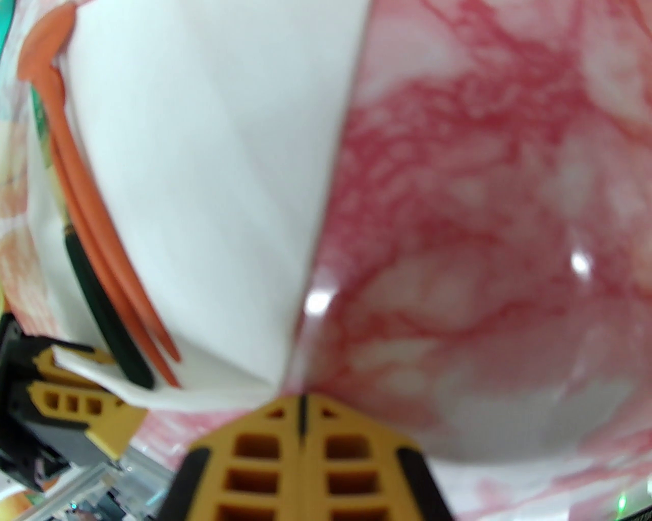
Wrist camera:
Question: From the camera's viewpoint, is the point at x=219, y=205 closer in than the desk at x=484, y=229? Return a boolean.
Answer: False

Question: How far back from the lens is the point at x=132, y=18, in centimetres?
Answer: 7.6 cm

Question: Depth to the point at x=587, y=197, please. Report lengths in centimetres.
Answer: 4.4 cm

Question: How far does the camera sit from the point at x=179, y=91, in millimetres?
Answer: 76 mm

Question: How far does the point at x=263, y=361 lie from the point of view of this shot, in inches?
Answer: 3.8 in

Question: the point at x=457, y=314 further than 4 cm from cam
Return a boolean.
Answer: True

